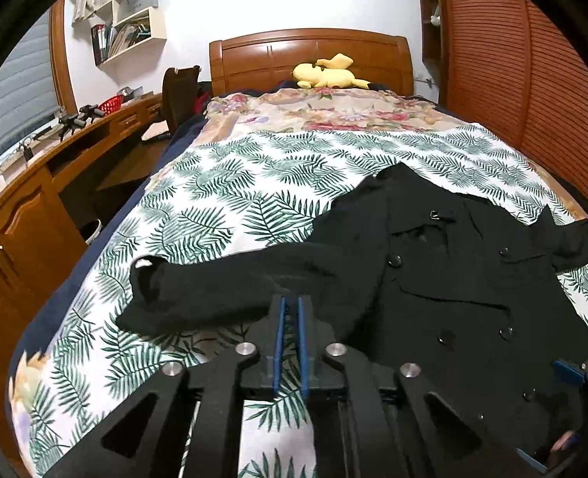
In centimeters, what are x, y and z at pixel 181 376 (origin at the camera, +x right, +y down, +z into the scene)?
(-3.6, 4.4, 6.2)

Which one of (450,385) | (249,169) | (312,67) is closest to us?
(450,385)

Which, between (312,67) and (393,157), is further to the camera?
(312,67)

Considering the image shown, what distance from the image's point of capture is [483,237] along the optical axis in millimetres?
304

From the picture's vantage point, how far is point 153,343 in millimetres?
231

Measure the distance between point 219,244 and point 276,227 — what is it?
0.092m

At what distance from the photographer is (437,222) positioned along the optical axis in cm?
33.7

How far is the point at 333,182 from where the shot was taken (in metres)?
0.471

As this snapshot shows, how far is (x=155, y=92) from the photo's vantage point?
1367 mm

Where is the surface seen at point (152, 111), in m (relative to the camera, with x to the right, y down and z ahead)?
(-0.956, -0.875, 1.252)

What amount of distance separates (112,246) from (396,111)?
4.179 ft

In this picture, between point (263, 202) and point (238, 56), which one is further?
point (238, 56)

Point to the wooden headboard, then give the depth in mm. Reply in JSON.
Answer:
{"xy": [309, 55], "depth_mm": 1247}

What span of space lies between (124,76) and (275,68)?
1217 millimetres

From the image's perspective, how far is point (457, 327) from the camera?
20.8cm

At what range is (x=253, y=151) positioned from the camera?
0.629m

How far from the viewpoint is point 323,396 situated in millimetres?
63

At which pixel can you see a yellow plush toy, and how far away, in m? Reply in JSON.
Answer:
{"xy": [325, 75], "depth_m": 1.185}

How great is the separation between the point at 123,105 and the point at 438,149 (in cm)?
177.8
